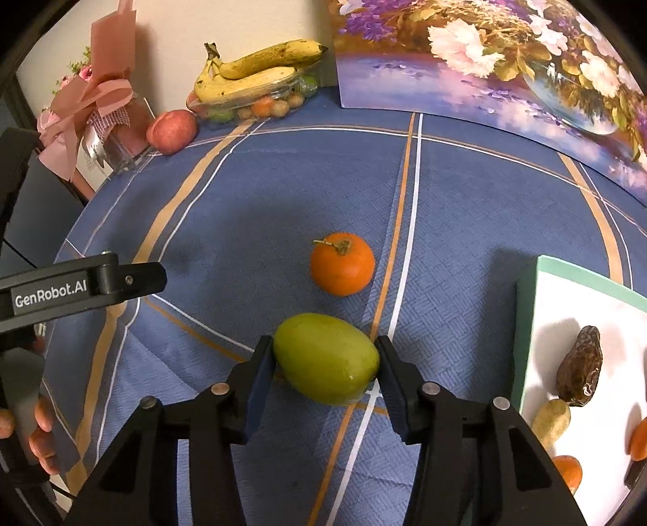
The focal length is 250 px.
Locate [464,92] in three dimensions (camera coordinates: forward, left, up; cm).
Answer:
(18.9, -16.2, 21.2)

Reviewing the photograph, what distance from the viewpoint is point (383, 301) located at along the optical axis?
139 mm

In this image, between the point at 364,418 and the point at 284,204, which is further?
the point at 284,204

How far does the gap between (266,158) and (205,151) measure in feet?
0.397

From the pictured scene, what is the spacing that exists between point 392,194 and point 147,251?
23.2 cm

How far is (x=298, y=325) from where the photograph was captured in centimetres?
10.8

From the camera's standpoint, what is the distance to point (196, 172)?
249mm

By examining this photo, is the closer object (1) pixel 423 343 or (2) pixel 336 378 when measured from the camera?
(2) pixel 336 378

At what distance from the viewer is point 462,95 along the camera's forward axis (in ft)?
0.631

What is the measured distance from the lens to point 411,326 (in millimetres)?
129

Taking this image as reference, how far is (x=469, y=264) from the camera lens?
0.448 ft

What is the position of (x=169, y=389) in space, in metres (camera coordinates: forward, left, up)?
(0.135, 0.106, -0.077)

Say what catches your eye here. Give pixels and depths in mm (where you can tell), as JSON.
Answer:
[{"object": "dark date", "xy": [580, 372]}, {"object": "green oval fruit", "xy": [325, 357], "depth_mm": 94}, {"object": "blue checked cloth", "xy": [242, 211], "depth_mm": 195}, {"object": "flower painting", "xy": [505, 60]}, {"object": "small orange", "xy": [342, 263], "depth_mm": 127}]

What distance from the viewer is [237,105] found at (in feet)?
0.899

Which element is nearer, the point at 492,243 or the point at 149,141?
the point at 492,243

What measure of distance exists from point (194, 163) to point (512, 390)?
1.237 ft

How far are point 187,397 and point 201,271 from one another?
9.4 cm

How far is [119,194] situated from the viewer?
12.03 inches
